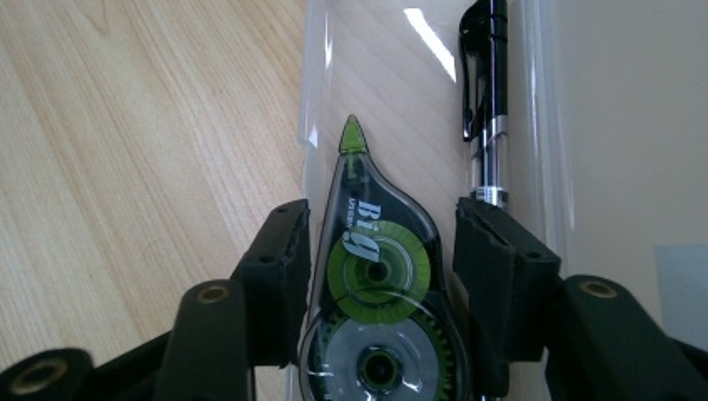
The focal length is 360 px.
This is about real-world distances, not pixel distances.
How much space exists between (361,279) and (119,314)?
0.332 ft

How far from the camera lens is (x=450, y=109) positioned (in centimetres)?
12.9

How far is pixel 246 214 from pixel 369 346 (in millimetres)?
70

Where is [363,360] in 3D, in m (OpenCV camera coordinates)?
(0.002, 0.037, 0.084)

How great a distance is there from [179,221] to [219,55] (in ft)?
0.221

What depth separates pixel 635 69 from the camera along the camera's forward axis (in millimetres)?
123

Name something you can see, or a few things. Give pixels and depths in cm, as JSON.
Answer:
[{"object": "correction tape dispenser", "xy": [376, 283], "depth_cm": 8.7}]

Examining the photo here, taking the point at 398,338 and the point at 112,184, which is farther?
the point at 112,184

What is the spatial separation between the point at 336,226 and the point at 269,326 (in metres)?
0.030

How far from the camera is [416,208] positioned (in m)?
0.092

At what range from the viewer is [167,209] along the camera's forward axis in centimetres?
13.7

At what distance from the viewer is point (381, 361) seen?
0.084 metres

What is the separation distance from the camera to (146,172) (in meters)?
0.140

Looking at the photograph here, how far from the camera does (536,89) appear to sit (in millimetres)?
126

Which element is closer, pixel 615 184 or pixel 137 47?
pixel 615 184

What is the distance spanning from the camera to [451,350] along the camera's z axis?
0.275 feet

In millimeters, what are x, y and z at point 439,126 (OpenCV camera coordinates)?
(31, -26, 129)

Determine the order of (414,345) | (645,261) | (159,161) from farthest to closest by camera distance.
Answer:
(159,161) > (645,261) > (414,345)
